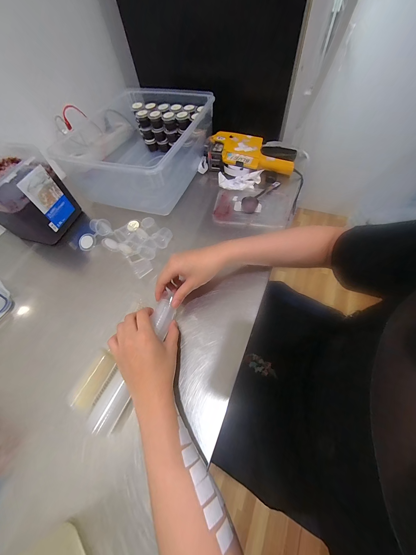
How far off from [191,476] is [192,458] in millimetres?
15

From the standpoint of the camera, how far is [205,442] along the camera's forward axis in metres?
0.290

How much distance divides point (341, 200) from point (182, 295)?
4.313 ft

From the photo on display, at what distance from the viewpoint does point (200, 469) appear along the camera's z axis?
0.246 metres

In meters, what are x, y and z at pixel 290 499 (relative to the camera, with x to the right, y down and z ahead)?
(0.146, 0.393, 0.369)

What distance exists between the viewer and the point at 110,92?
2.343 ft

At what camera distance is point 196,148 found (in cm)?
56.7

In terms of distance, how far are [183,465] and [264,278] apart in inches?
12.06

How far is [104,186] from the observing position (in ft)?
1.641

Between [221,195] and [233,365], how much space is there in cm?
39.6

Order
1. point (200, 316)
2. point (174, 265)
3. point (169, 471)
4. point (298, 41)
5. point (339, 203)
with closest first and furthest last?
point (169, 471) < point (174, 265) < point (200, 316) < point (298, 41) < point (339, 203)

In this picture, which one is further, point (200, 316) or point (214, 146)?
point (214, 146)

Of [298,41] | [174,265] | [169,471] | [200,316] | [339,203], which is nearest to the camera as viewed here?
[169,471]

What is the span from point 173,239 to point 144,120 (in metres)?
0.375

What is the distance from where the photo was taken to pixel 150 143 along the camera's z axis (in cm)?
62.6

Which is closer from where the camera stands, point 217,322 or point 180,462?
point 180,462

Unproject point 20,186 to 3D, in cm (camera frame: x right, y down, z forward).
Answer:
(-35.5, -17.3, 39.6)

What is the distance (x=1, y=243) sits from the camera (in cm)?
50.5

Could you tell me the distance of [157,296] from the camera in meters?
0.372

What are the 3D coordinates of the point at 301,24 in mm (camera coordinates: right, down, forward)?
(192, -520, 430)

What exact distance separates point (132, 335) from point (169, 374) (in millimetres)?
72

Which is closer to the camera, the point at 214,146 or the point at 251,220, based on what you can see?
the point at 251,220

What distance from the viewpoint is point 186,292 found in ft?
1.157
